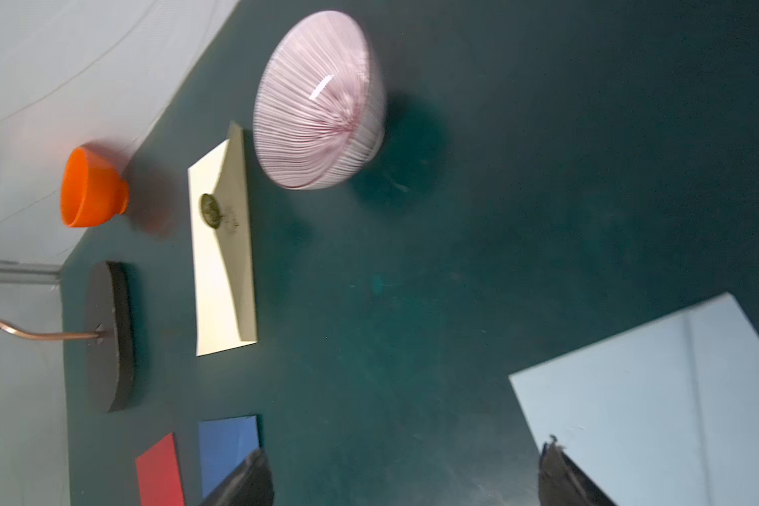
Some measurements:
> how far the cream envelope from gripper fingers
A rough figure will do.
28 cm
